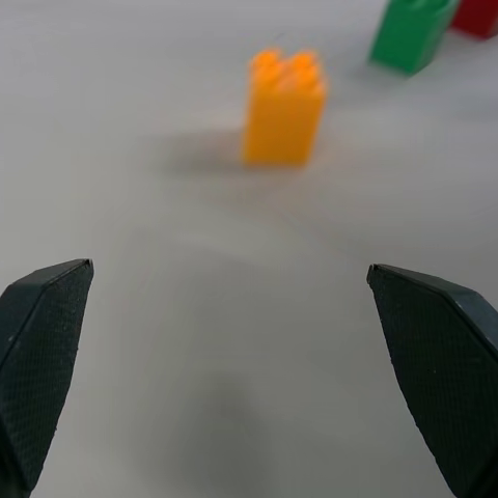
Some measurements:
Prompt: If the green cube @ 414,25 and the red cube @ 490,21 are sorted by x with reverse=False, which ends up last, the red cube @ 490,21 or the green cube @ 414,25?
Response: the red cube

Prompt: Suppose a bug flipped the camera feed horizontally. Would the red cube @ 490,21 then show up to the right or left of the orange-yellow cube @ 287,88?
Response: left

Prompt: Scanning sideways across the image, starting from which edge, right or left, would the green cube @ 414,25 turn up sooner?
Response: right

